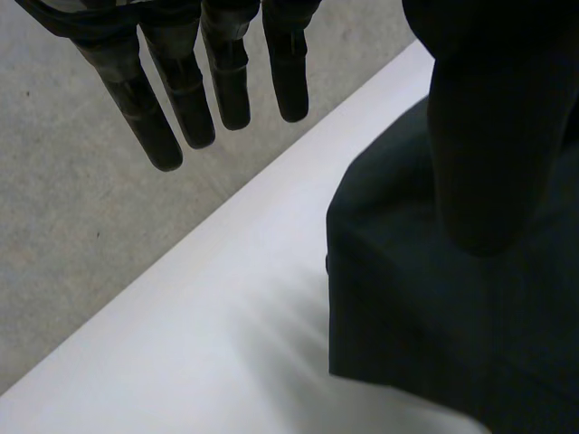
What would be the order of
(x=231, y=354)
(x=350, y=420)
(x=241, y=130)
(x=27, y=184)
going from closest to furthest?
(x=350, y=420) < (x=231, y=354) < (x=27, y=184) < (x=241, y=130)

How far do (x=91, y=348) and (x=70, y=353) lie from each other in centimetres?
5.3

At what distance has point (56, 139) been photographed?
0.537 m

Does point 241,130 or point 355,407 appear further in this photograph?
point 241,130

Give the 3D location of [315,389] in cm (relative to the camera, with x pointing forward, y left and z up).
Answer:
(27.4, -1.9, -13.1)

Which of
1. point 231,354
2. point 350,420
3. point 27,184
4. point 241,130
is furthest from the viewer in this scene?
point 241,130

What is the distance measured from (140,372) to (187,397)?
0.323ft

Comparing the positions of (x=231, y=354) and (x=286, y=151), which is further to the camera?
(x=286, y=151)

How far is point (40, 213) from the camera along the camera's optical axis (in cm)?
54.2

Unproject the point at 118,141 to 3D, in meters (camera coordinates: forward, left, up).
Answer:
(0.579, 0.281, 0.129)

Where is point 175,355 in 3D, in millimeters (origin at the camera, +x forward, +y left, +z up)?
(403, 131, -155)

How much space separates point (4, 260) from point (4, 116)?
213 millimetres

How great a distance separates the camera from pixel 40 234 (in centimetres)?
54.7

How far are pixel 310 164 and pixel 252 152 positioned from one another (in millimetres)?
153

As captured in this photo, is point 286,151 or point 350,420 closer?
point 350,420

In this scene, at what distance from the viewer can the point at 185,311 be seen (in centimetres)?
46.1

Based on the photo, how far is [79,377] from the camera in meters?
0.467

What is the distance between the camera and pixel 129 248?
61.2 centimetres

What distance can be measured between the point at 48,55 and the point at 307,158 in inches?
16.52

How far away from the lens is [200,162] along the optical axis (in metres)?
0.647

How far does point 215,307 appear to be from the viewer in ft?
1.410

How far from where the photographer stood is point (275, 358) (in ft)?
1.040

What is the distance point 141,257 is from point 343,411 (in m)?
0.485
